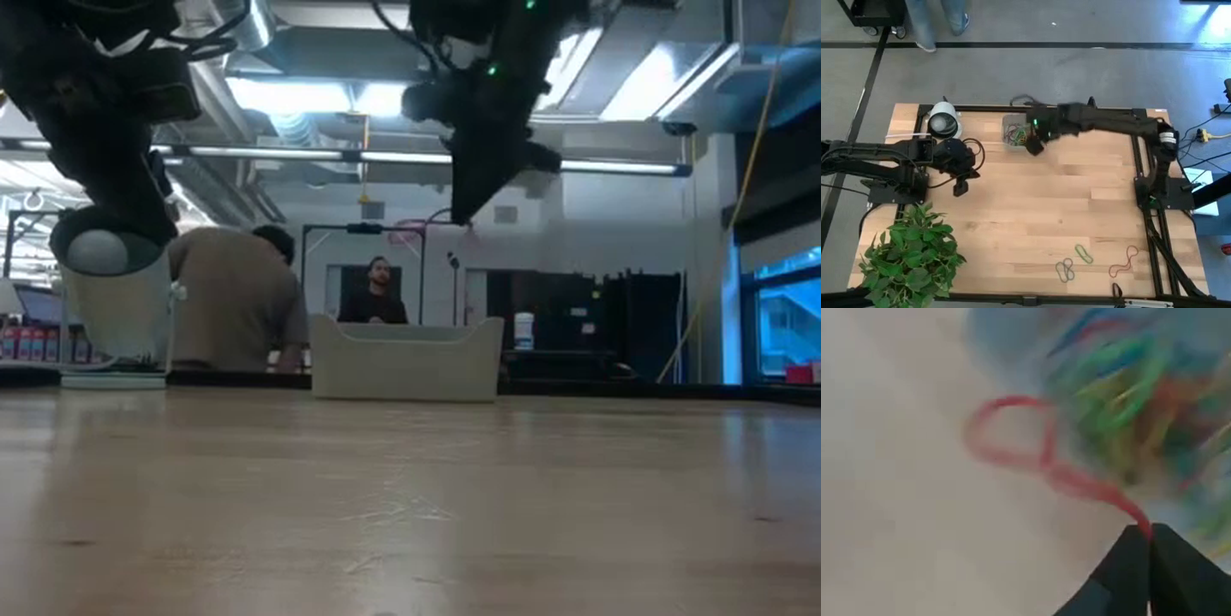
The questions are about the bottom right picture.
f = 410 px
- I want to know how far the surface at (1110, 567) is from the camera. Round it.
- The camera is 8 centimeters from the surface at (1110, 567).
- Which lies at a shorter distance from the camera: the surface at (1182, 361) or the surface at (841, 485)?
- The closer one is the surface at (1182, 361).
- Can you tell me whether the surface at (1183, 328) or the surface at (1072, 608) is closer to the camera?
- The surface at (1072, 608) sits closer.
